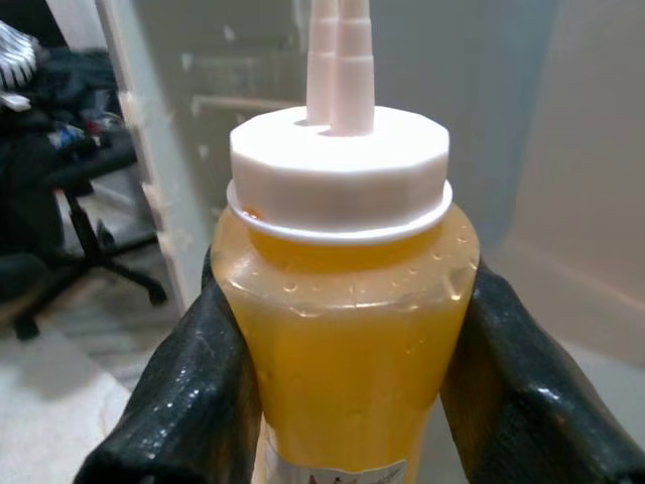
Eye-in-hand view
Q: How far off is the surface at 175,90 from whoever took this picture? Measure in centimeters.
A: 55.8 cm.
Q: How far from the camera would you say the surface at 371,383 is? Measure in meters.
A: 0.062 m.
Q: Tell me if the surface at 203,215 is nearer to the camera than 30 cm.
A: No.
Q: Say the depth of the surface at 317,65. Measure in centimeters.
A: 5.9 cm.
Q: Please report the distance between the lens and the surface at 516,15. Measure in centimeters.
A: 18.4 cm.
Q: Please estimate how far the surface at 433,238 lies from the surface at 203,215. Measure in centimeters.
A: 61.9 cm.
